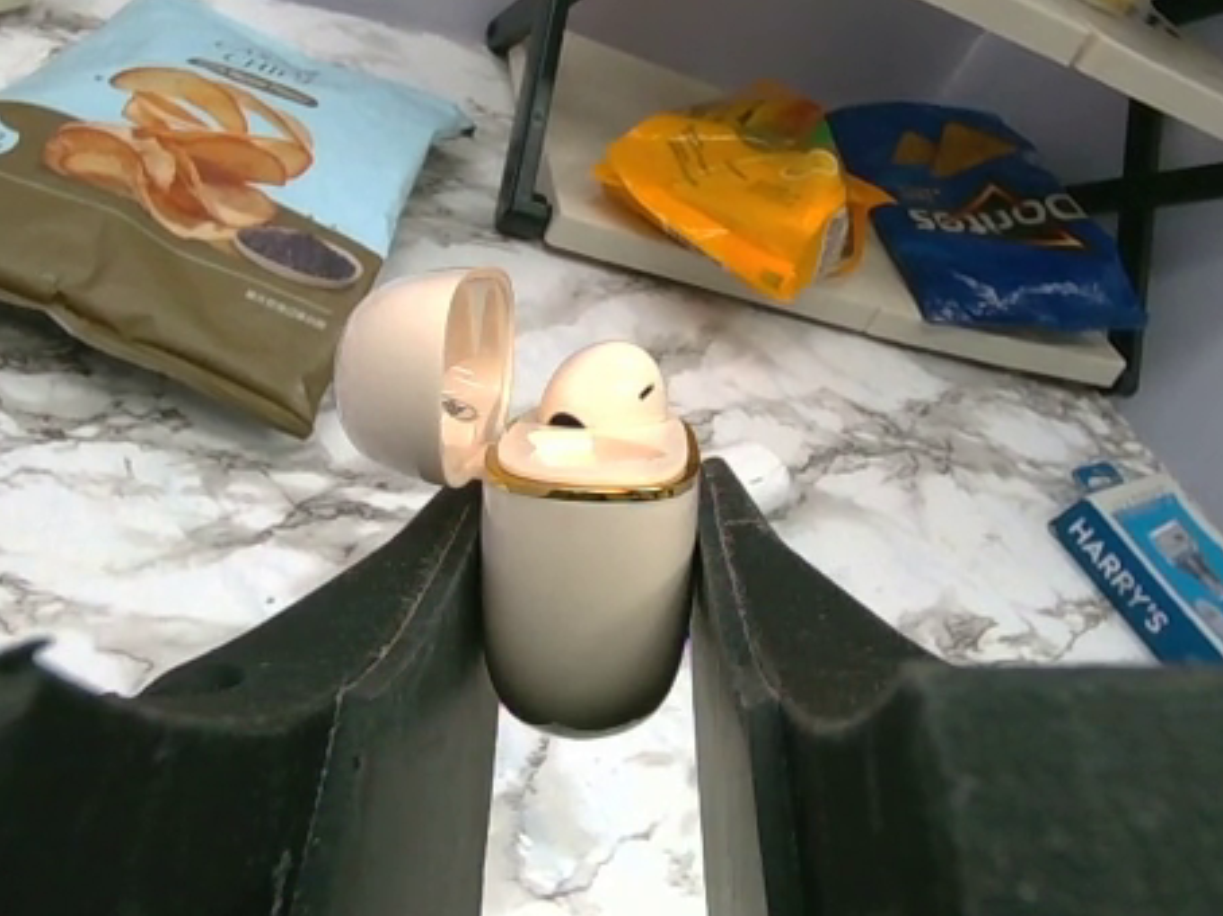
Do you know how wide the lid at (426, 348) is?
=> 26 mm
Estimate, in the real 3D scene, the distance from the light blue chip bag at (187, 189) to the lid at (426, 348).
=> 355 mm
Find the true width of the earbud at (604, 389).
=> 15 mm
